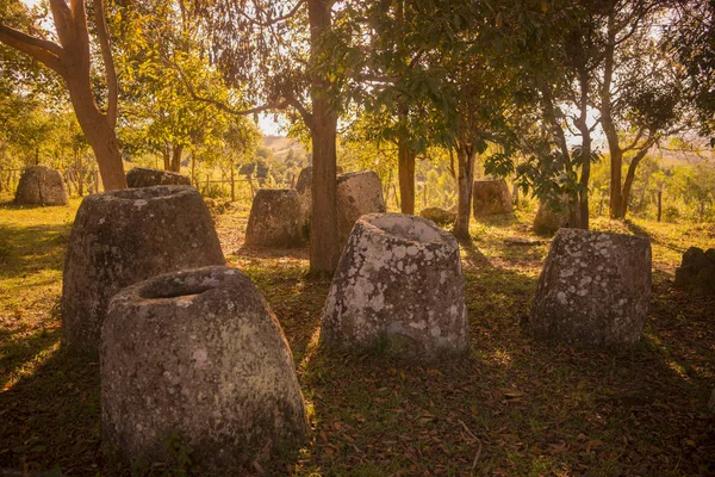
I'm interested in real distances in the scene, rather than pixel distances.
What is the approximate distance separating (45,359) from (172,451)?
10.4 feet

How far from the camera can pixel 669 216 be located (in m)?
23.4

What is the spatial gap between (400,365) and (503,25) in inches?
155

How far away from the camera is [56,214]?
17625 mm

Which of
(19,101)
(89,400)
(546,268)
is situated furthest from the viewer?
(19,101)

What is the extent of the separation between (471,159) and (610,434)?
37.4 feet

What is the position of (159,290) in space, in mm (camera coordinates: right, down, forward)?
(-1675, 438, 4027)

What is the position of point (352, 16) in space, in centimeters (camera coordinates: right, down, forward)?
(-6, -235, 504)

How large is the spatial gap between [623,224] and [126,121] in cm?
1892

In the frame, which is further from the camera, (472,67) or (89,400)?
(472,67)

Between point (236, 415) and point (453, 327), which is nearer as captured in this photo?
point (236, 415)

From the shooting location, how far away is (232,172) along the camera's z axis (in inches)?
1077

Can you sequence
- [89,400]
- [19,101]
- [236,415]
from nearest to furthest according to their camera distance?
[236,415] → [89,400] → [19,101]

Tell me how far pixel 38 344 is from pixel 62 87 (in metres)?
11.9

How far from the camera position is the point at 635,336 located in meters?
6.19

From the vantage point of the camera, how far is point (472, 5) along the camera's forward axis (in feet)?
15.2

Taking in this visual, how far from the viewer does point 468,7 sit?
15.9 ft

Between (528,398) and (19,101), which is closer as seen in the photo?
(528,398)

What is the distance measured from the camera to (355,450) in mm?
4066

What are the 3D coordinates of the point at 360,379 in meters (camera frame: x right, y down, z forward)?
(0.03, 1.53, 5.18)

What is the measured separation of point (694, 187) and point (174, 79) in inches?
1505

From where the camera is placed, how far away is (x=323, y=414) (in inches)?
179

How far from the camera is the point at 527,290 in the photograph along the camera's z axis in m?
8.63
